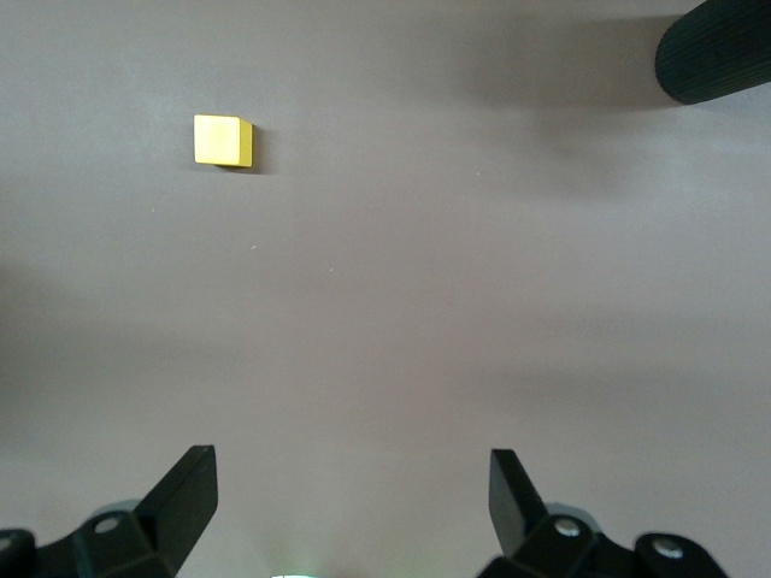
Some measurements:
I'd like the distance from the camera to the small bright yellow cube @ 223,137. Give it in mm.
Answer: About 501 millimeters.
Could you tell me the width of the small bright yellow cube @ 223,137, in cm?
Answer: About 6.0 centimeters.
